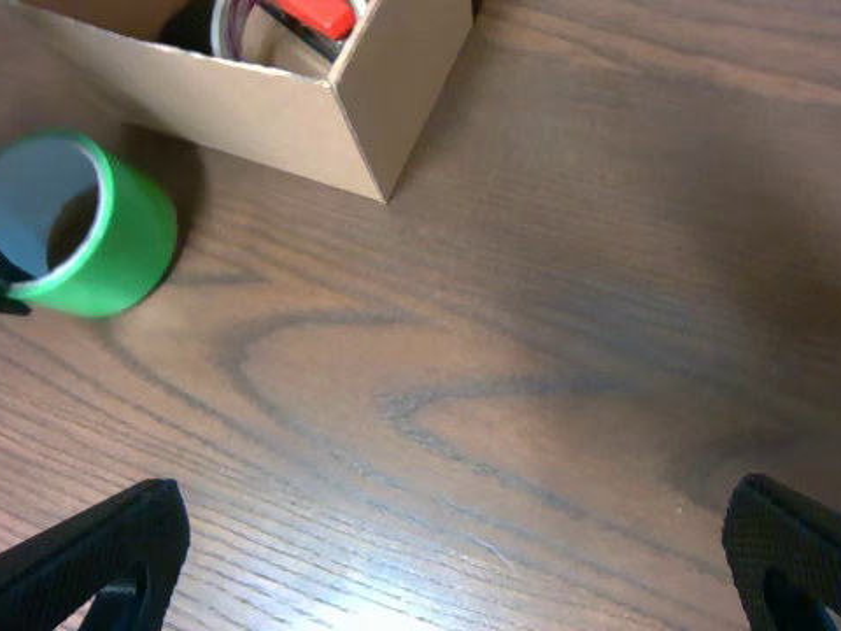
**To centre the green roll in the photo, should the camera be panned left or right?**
left

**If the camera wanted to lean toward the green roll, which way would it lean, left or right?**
left

